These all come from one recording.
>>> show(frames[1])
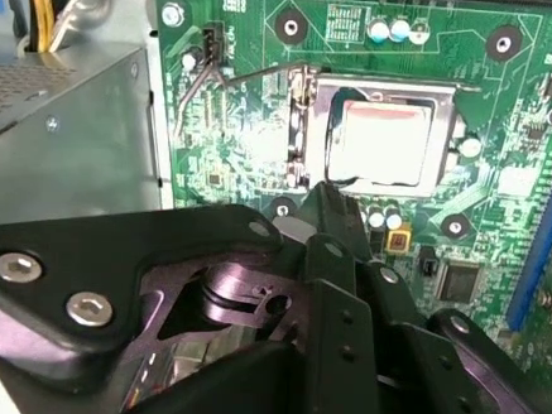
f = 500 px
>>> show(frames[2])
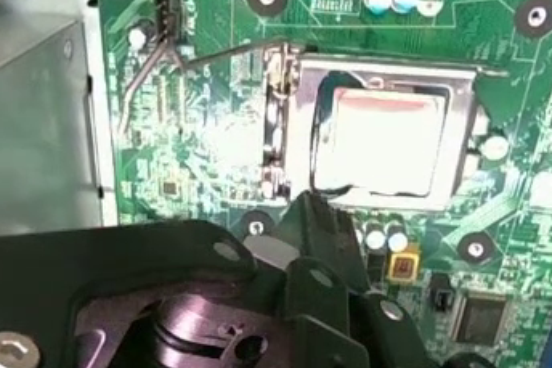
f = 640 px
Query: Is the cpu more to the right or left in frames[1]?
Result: Right.
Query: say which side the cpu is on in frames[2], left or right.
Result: Right.
